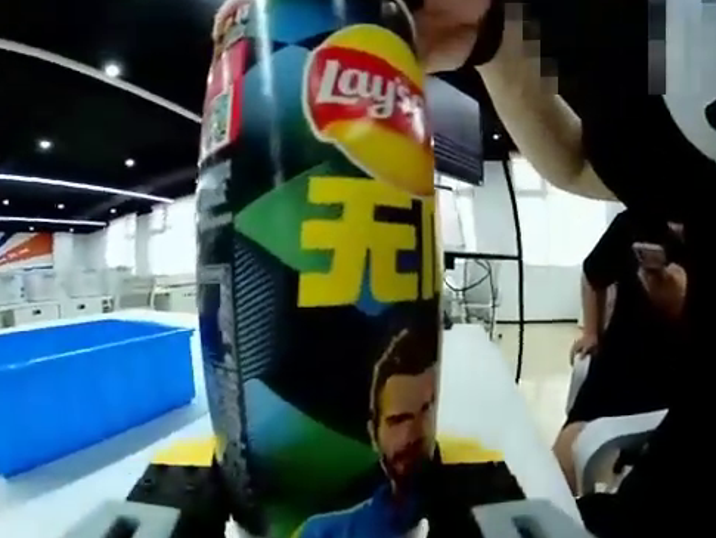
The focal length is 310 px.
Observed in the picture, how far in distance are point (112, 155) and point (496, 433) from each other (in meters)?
5.18

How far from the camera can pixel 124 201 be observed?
475.4cm

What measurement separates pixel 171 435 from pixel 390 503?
21.2 centimetres

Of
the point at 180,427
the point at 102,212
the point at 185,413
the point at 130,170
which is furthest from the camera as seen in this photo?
the point at 102,212

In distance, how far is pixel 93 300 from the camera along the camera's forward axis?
1790 millimetres

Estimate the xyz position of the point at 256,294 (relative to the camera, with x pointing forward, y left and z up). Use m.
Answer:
(0.056, 0.019, -0.005)

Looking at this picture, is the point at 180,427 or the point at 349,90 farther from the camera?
the point at 180,427

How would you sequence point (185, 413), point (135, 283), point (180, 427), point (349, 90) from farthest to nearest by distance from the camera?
1. point (135, 283)
2. point (185, 413)
3. point (180, 427)
4. point (349, 90)

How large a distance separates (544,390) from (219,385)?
2.45 m

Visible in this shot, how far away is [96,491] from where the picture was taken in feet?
0.32

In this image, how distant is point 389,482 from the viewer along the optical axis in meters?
0.06

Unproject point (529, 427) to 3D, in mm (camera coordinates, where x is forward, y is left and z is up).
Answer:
(199, -141, -123)

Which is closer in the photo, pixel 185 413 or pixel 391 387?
pixel 391 387

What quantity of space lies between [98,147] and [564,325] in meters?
7.23

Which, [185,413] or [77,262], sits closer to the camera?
[185,413]

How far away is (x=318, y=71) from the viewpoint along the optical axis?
0.06 m

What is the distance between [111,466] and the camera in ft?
0.41

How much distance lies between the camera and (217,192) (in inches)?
2.32

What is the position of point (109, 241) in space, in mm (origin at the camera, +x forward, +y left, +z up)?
(4854, 4989, 650)

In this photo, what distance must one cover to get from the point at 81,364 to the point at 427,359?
0.749 feet

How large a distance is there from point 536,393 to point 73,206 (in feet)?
25.00

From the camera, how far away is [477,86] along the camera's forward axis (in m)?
2.92

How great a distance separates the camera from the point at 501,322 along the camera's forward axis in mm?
4181
